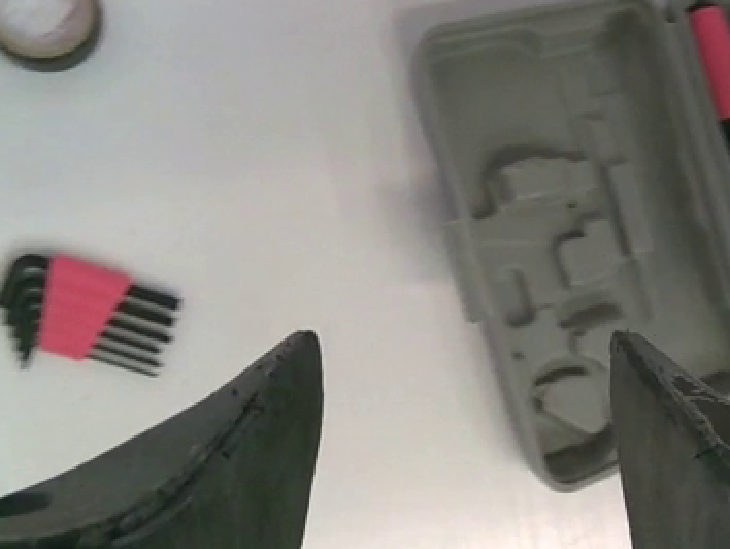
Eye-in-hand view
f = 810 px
I'm wondering how far the point at (x=648, y=219) is from the point at (x=357, y=403). Give it in centimeters.
Approximately 16 cm.
What's the 3D distance the point at (x=289, y=65) to the point at (x=281, y=450), in centimeters?
~25 cm
The point at (x=77, y=242) to the point at (x=262, y=386), how far, in centimeters?
The distance is about 23 cm.
Is the camera more than 80 cm away from the point at (x=648, y=219)?
no
What's the range from the camera to the point at (x=281, y=450), in centimeters?
The point at (x=281, y=450) sits about 12 cm away.
Ranking the point at (x=407, y=114) and the point at (x=262, y=386) by distance from the camera, which comes out farther?
The point at (x=407, y=114).
For this image, determine the depth of the point at (x=77, y=242). Give it in centimeters.
32 cm, roughly.
Distance of the point at (x=289, y=65) from the lens, in centimeters?
I'd estimate 34 cm.
